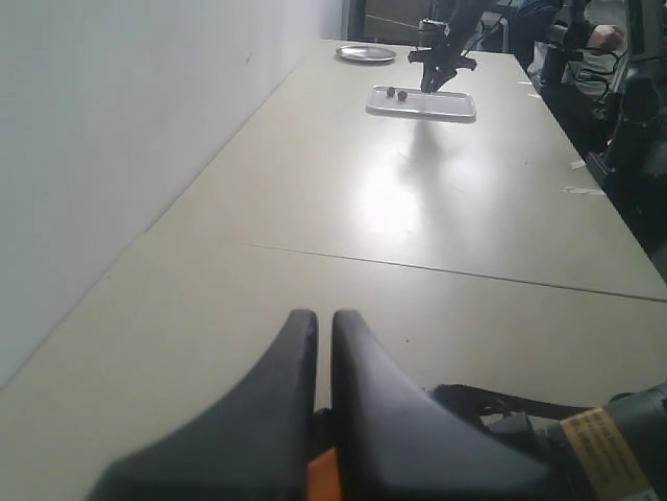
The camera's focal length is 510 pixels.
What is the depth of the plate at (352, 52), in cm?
157.4
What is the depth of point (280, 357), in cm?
9.1
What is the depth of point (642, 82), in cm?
84.9
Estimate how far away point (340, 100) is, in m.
1.185
